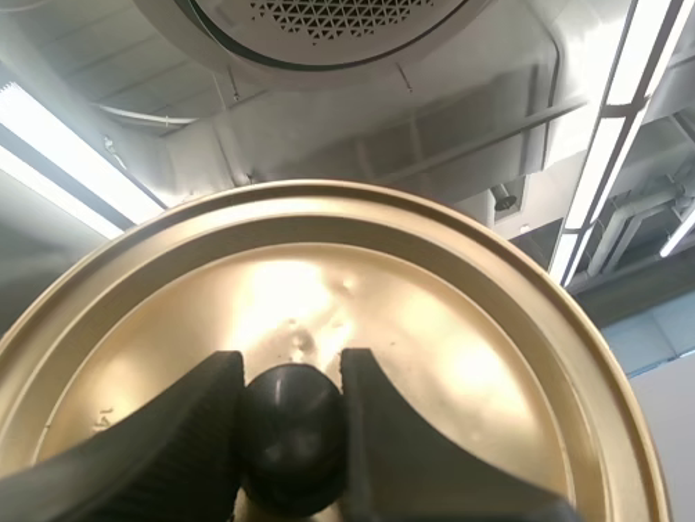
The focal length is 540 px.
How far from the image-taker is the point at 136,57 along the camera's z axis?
8.366 ft

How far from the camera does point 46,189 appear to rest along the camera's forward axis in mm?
1578

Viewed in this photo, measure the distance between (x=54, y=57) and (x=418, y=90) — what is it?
66.40 inches

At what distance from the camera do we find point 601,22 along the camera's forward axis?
6.505 feet

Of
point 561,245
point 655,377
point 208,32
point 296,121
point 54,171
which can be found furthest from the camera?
point 561,245

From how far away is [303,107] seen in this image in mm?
2101

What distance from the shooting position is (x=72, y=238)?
2162 mm

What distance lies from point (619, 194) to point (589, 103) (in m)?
2.592

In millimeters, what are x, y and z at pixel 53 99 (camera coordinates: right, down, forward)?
(-772, -426, 1392)

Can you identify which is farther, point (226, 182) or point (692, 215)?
point (692, 215)

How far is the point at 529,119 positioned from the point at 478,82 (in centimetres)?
41.1

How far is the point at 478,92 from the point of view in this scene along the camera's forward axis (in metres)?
2.055

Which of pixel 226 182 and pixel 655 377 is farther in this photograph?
pixel 226 182

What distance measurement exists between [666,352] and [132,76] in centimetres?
551.6

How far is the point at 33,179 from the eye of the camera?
60.15 inches

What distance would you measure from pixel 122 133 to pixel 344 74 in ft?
3.392

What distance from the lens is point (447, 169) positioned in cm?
247.3

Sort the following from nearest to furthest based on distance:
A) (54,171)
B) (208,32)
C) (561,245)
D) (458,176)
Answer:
(208,32) → (54,171) → (458,176) → (561,245)

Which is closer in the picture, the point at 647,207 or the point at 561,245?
the point at 561,245

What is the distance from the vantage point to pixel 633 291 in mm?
5690

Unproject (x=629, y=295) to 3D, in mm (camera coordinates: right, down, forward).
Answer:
(2994, 367, 5682)

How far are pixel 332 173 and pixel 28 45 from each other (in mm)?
1152

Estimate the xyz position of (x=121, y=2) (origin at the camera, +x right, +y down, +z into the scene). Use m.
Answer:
(-0.983, -1.125, 2.282)
